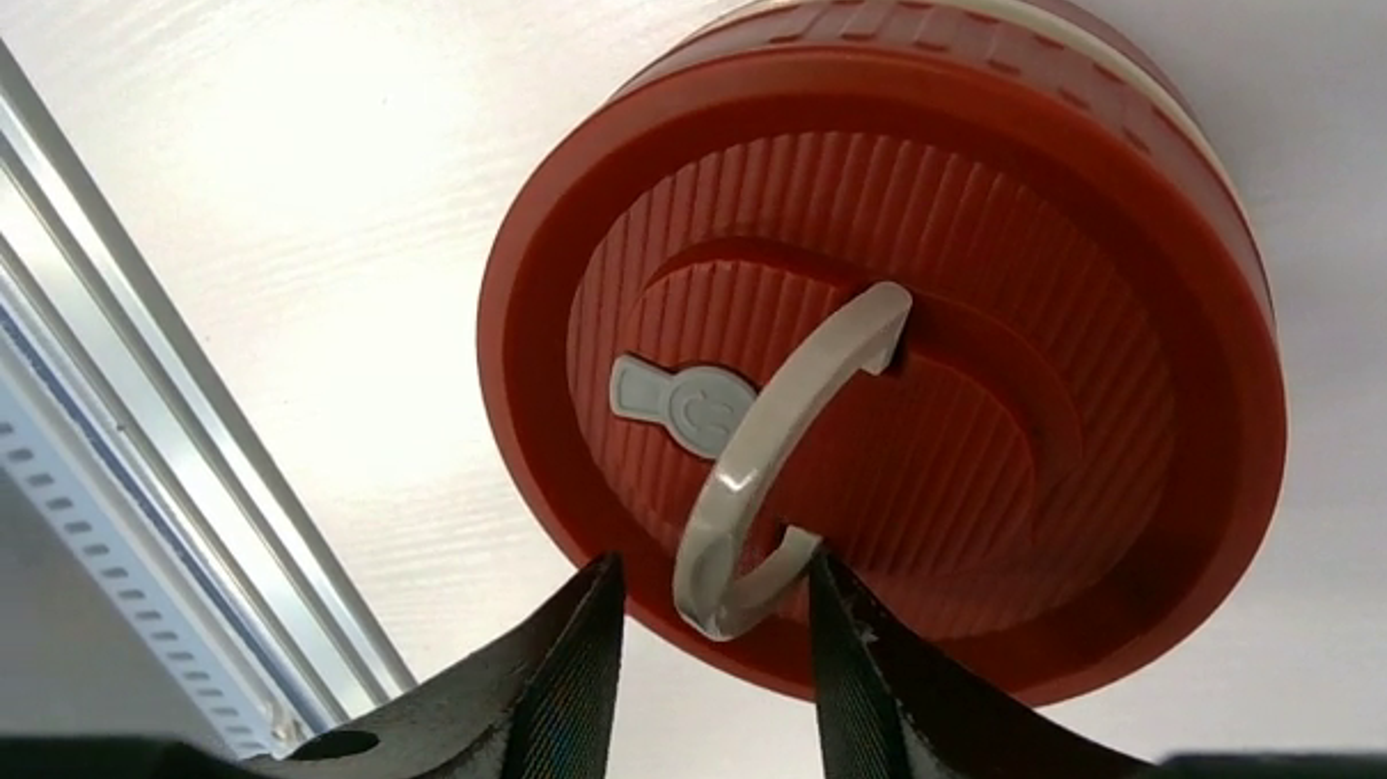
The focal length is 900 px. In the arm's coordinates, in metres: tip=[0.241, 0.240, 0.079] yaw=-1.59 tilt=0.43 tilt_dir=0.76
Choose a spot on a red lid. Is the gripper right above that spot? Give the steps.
Red lid: at (1051, 486)
Going straight down, the gripper lands at: (805, 386)
Offset right in the picture ~ 0.050 m
Offset up in the picture ~ 0.026 m (as if seen from straight overhead; perspective puts the point's pixel below the landing spot)
Picture right, in the arm's axes = (cos(yaw), sin(yaw)) = (cos(-1.59), sin(-1.59)) = (-0.019, -1.000)
Picture up, in the arm's axes = (-sin(yaw), cos(yaw)) = (1.000, -0.019)
Move = offset right * picture right + offset up * picture up = 0.050 * (-0.019, -1.000) + 0.026 * (1.000, -0.019) = (0.025, -0.050) m
Target = tip + move = (0.241, 0.240) + (0.025, -0.050) = (0.266, 0.190) m
Distance to move = sqrt(0.025**2 + (-0.050)**2) = 0.056 m
Lined up (within 0.02 m)? 0.056 >= 0.02, so no
